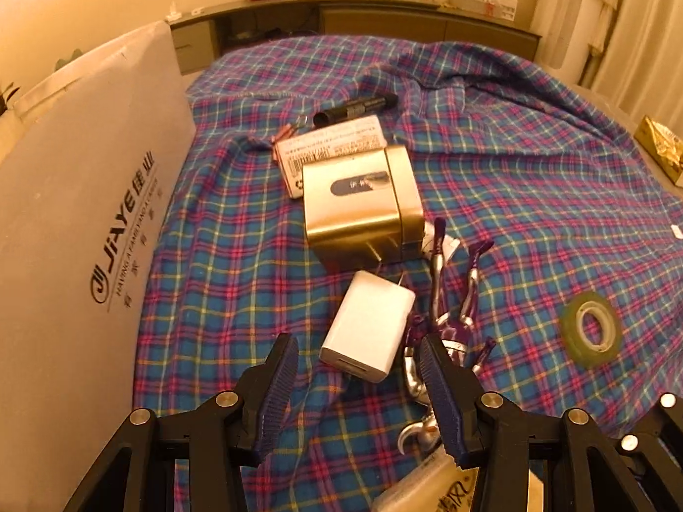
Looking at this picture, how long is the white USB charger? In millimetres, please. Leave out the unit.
45

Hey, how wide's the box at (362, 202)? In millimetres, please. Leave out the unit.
50

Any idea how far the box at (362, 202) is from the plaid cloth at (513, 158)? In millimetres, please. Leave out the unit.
176

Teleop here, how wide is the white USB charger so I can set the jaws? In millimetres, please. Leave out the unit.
30

